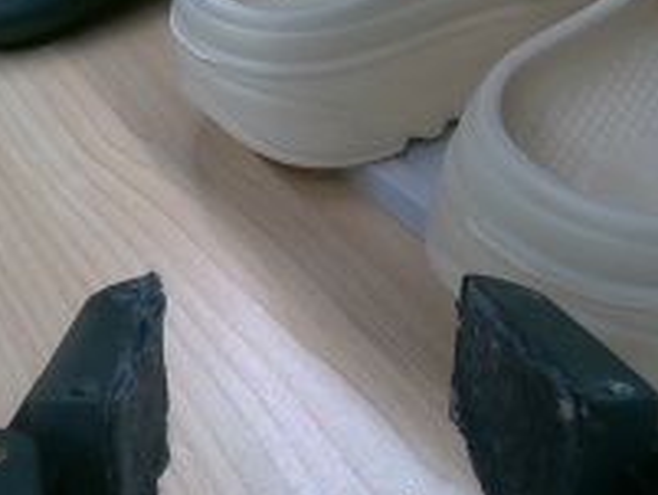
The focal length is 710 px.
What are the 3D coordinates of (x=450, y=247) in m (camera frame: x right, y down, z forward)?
(0.027, 0.000, 0.167)

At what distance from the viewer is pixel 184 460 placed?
6.91 inches

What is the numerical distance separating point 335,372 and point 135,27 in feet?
0.616

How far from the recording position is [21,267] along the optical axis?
0.217 meters

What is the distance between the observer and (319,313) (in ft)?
0.673

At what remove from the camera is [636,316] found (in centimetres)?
14.5

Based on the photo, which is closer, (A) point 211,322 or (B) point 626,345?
(B) point 626,345

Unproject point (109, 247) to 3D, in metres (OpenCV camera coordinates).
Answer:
(-0.070, 0.000, 0.222)

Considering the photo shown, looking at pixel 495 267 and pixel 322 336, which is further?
pixel 322 336

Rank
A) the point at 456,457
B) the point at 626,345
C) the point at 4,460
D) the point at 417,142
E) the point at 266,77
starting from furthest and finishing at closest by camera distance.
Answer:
the point at 417,142
the point at 266,77
the point at 456,457
the point at 626,345
the point at 4,460

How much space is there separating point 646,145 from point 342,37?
0.263 feet

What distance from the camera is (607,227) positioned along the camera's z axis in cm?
13.9

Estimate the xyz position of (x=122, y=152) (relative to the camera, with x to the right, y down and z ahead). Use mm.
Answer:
(-74, -34, 251)

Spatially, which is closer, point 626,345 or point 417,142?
point 626,345

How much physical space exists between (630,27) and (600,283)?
82 millimetres

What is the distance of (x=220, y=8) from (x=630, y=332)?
128mm

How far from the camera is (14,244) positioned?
0.735ft

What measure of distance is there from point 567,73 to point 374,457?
106mm

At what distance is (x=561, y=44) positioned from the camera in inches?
7.01

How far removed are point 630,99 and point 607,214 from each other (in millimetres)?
66

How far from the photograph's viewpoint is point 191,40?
8.04 inches

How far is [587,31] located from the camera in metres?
0.181

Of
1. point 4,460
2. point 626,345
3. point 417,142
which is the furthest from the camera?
point 417,142
